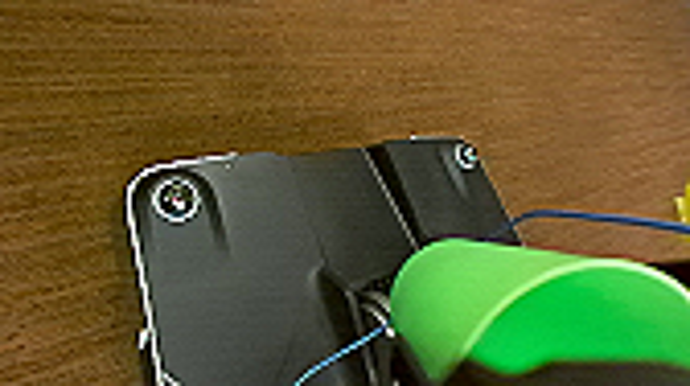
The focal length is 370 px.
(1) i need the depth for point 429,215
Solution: Looks like 65.6 cm.
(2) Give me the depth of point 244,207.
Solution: It's 51.5 cm away.
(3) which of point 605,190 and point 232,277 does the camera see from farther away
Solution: Point 605,190 sits farther back.
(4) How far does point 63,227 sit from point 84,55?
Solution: Just about 41.3 cm.
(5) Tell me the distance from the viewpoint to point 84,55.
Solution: Somewhere near 76.5 cm.
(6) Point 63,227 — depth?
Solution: Maybe 55.6 cm.
